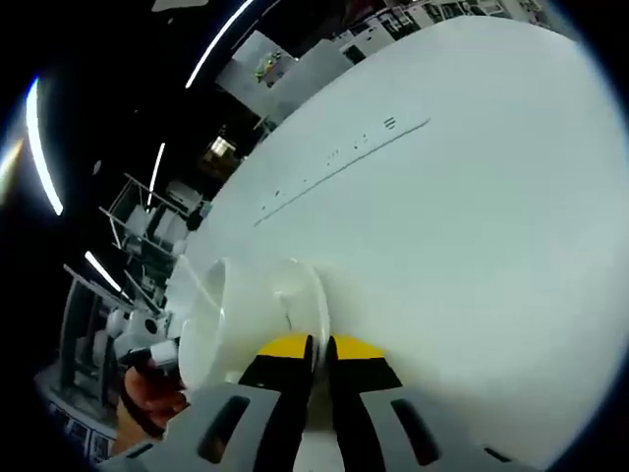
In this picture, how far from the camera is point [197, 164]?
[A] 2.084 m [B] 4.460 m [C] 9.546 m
[B]
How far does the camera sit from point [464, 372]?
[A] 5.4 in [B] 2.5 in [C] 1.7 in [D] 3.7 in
[B]
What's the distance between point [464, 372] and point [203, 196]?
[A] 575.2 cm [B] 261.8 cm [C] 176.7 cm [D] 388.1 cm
[A]
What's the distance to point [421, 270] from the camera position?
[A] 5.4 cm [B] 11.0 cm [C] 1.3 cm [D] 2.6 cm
[B]
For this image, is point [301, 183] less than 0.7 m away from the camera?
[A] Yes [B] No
[A]
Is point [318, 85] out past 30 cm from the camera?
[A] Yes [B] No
[A]
